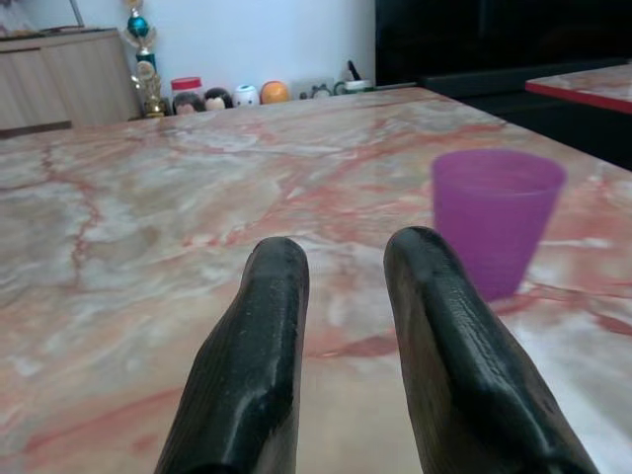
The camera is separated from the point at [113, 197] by 45.3 cm.
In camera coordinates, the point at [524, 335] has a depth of 21.8 cm.
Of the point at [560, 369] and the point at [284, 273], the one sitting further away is the point at [560, 369].
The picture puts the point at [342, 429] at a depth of 17.9 cm.
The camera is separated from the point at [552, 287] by 25.0 cm.
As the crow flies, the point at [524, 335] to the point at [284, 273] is 18.9 cm.
